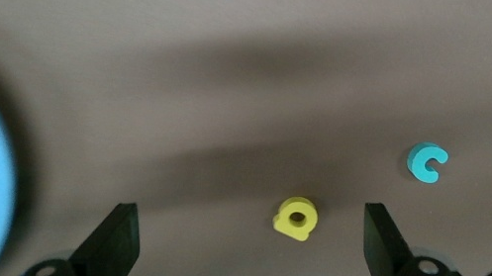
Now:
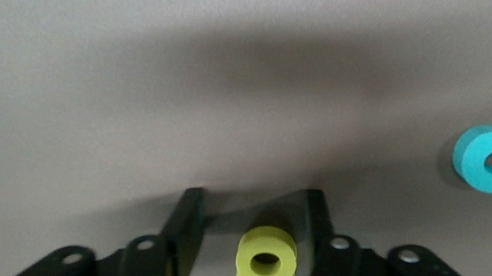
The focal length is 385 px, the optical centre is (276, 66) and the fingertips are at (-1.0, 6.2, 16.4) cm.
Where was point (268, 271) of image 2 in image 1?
[298, 224]
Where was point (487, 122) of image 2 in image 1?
[428, 140]
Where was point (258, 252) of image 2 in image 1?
[295, 211]
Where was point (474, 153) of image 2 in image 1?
[419, 159]
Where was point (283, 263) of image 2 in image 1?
[305, 222]
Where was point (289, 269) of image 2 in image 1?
[310, 227]
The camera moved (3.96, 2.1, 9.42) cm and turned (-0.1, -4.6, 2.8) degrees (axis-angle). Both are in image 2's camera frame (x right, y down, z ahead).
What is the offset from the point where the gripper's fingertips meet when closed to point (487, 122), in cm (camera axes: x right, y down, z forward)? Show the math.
Match in image 1: (428, 140)
Lens distortion: small, but the point shifts too little to triangulate reliably
Estimated depth ≈ 15.0 cm
Right of the camera = (x - centre x) * depth / focal length = (487 - 276) * 15.0 / 385 = 8.2 cm
Down from the camera = (y - centre y) * depth / focal length = (122 - 66) * 15.0 / 385 = 2.2 cm
Offset = (right, down, depth) - fingertips = (8.2, 2.2, 15.0) - (-1.0, 6.2, 16.4) = (9.2, -4.0, -1.4) cm
Would the fingertips close on that exact spot? no
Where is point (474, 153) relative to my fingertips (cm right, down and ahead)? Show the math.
Match in image 1: (419, 159)
Lens distortion: small
With the camera's turn undone = (419, 159) rotated by (0.1, 4.6, -2.8) degrees = (460, 153)
Parallax in x = 460 - 474 = -14 px
Pixels from centre = 460 - 276 = 184 px
Depth = (focal length * move right - pixels from centre * move ahead) / parallax = (385 * 3.96 - 184 * 9.42) / (-14) = (1524.6 - 1733.28) / (-14) = -208.68 / (-14) = 14.9 cm
Right of the camera = (x - centre x) * depth / focal length = (474 - 276) * 14.9 / 385 = 7.7 cm
Down from the camera = (y - centre y) * depth / focal length = (153 - 66) * 14.9 / 385 = 3.4 cm
Offset = (right, down, depth) - fingertips = (7.7, 3.4, 14.9) - (-1.0, 6.2, 16.4) = (8.7, -2.8, -1.5) cm
Would the fingertips close on that exact spot? no
